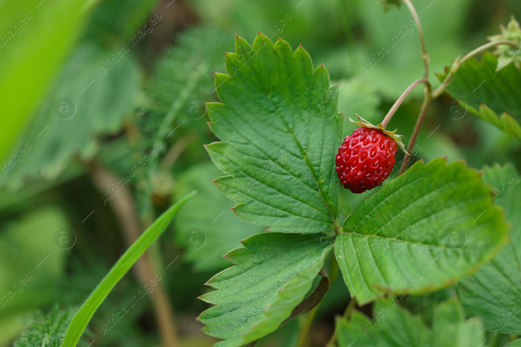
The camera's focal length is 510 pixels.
Q1. Would you mind estimating how wide the green leaf located at 277,137 is?
(A) 0.01 meters
(B) 0.03 meters
A1. B

Q2. Estimate the distance from the camera to the red strawberry fruit.
(A) 0.27 meters
(B) 0.06 meters
(C) 0.09 meters
(D) 0.16 meters
A2. C

Q3. The green calyx located at 382,129 or the green leaf located at 277,137: which one's larger?
(A) the green leaf
(B) the green calyx
A3. A

Q4. Would the red strawberry fruit make it through a 0.028 meters-wide passage?
(A) Yes
(B) No
A4. A

